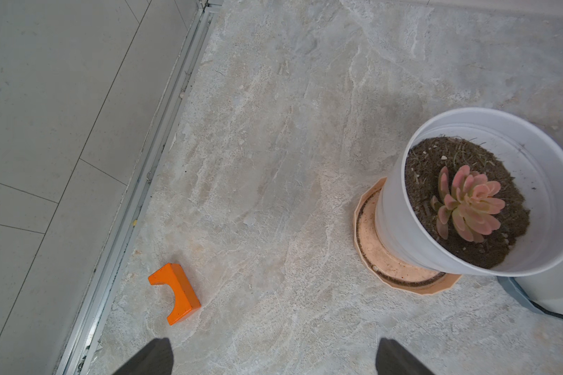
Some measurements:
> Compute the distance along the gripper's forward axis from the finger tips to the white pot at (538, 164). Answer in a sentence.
The along-axis distance from the fingertips to the white pot at (538, 164) works out to 131 millimeters.
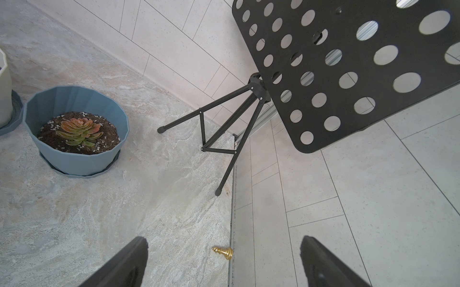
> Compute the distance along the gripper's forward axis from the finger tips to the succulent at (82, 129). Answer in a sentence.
The along-axis distance from the fingertips to the succulent at (82, 129) works out to 225 millimeters.
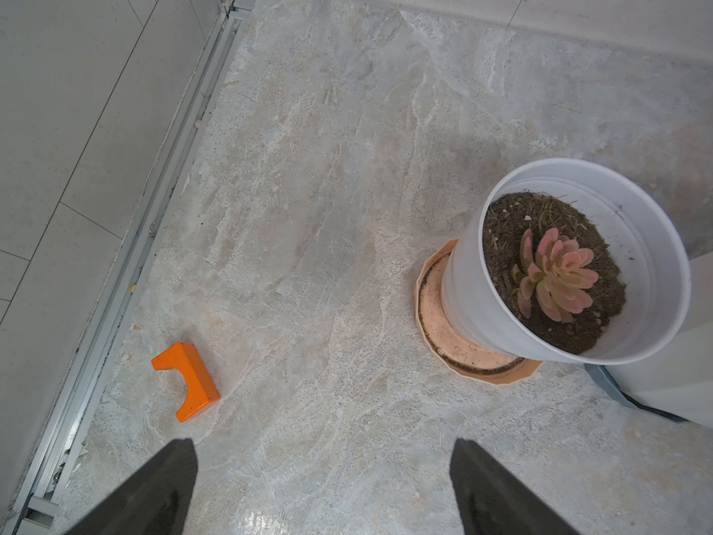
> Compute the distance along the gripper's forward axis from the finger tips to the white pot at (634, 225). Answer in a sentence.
The along-axis distance from the fingertips to the white pot at (634, 225) works out to 141 millimeters.
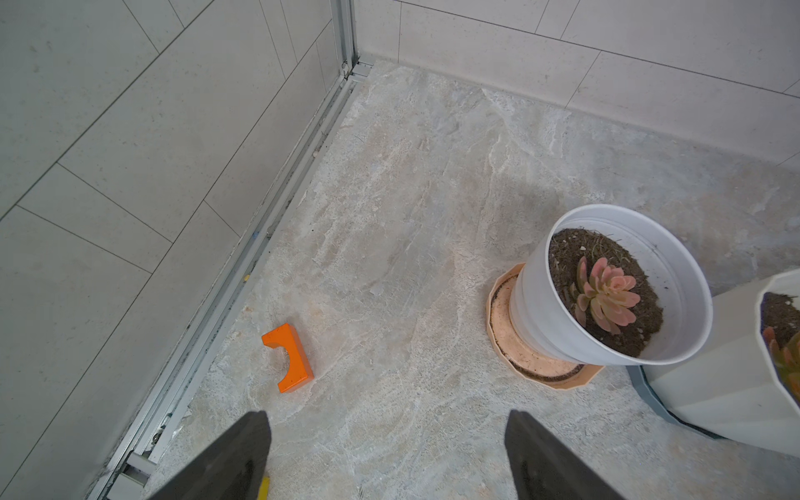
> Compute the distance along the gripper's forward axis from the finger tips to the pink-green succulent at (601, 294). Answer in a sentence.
The along-axis distance from the fingertips to the pink-green succulent at (601, 294) works out to 144 millimeters.
